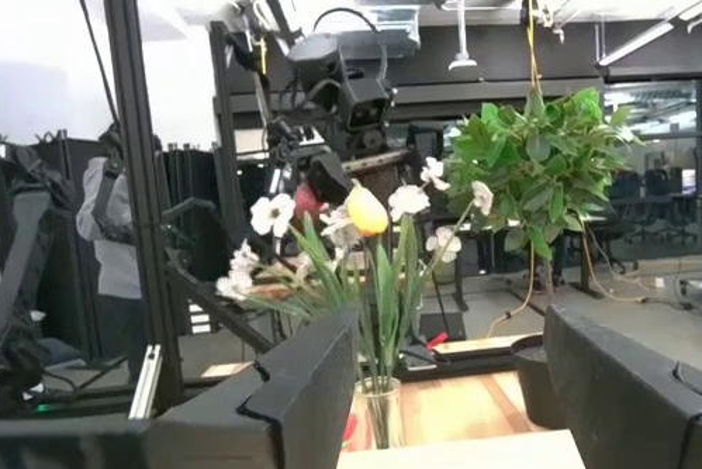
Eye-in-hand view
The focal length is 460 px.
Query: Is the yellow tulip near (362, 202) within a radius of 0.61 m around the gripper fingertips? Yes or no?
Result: Yes.
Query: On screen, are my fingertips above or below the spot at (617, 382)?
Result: Above.
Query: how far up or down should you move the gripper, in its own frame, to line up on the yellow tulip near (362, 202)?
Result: Down by 0.056 m.
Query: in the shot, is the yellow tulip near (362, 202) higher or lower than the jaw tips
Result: Higher.
